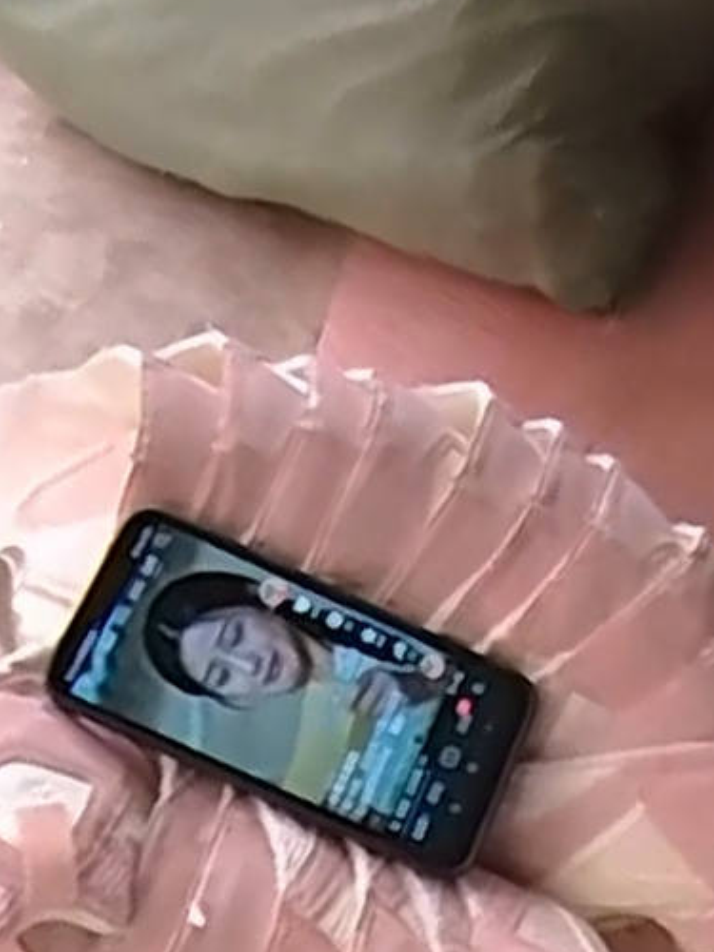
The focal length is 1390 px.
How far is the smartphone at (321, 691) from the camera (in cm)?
50.3
